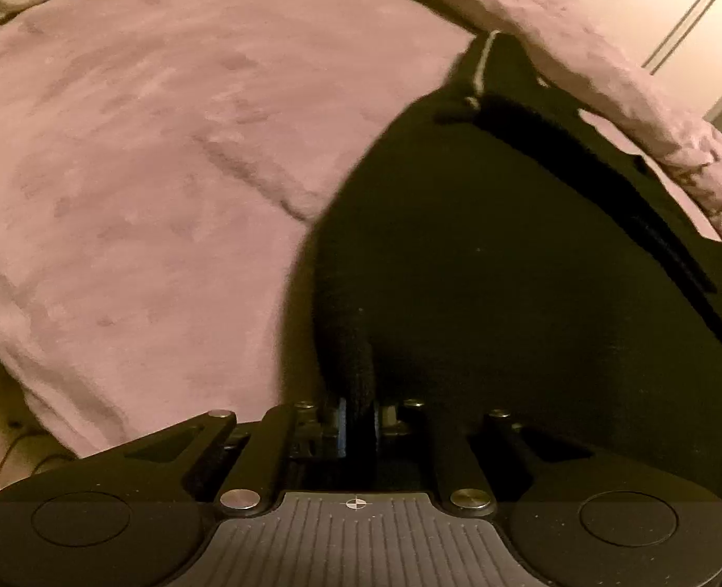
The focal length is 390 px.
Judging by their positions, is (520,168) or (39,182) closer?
(39,182)

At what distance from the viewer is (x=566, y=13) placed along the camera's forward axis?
1.697ft

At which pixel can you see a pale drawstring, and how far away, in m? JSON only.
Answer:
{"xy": [481, 68], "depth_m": 0.323}

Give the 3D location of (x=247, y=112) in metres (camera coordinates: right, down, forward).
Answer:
(-0.073, -0.117, 0.229)

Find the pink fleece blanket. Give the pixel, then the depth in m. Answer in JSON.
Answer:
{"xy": [145, 156], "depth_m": 0.192}

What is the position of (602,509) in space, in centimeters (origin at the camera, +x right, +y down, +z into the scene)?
(4.2, 3.8, 5.1)

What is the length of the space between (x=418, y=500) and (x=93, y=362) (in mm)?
159

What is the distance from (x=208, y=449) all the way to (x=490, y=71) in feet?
1.283

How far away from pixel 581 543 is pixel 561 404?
0.159m

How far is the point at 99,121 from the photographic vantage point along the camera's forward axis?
7.55 inches

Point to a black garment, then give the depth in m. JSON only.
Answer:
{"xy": [536, 271], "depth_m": 0.234}

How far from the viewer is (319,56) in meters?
0.296

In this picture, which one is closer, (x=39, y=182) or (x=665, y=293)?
(x=39, y=182)

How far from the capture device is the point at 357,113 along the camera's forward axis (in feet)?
0.877

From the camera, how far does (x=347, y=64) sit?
304mm

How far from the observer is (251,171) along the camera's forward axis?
20.9cm

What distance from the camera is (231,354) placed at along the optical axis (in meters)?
0.169

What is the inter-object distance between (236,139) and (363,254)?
0.354 feet

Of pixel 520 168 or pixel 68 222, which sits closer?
pixel 68 222

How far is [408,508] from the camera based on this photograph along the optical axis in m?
0.060
